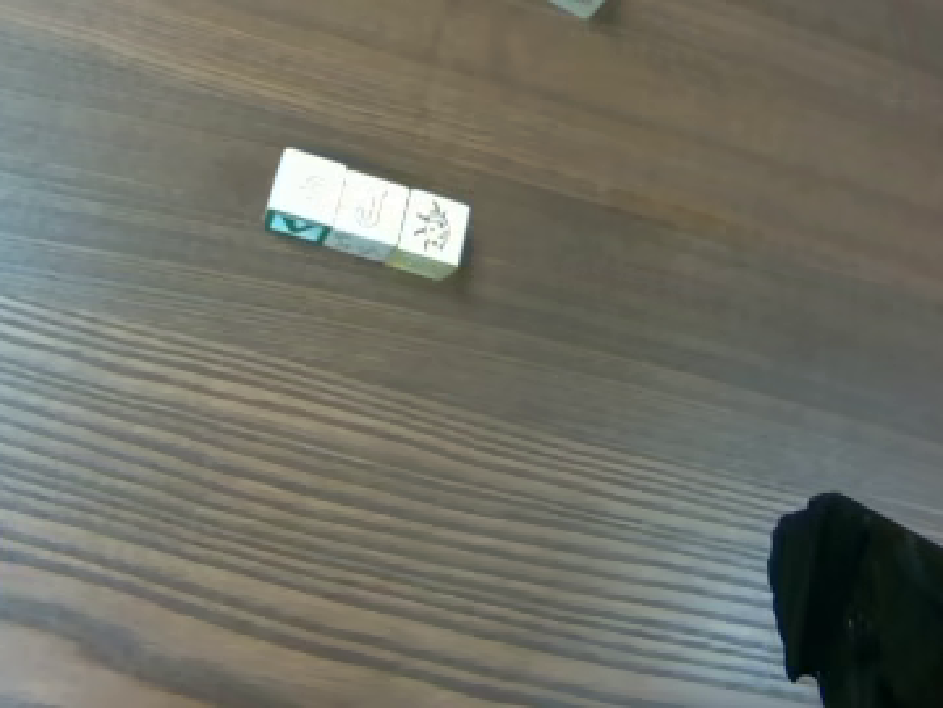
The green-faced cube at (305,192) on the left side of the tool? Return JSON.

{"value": true}

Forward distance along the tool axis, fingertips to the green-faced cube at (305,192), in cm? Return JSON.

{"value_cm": 27.8}

